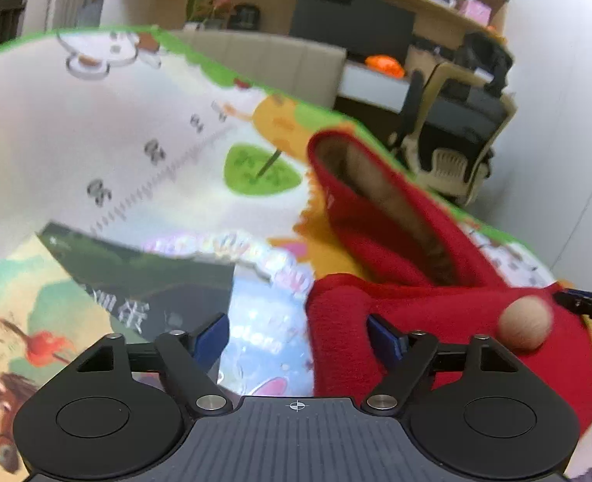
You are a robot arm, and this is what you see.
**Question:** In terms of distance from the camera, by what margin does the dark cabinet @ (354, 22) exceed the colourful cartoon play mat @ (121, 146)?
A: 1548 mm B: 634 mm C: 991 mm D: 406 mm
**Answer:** C

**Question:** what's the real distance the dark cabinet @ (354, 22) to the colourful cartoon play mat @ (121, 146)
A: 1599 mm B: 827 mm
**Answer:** A

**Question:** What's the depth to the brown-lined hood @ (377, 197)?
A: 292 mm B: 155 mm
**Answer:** A

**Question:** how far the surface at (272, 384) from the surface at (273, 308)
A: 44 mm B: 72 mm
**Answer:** B

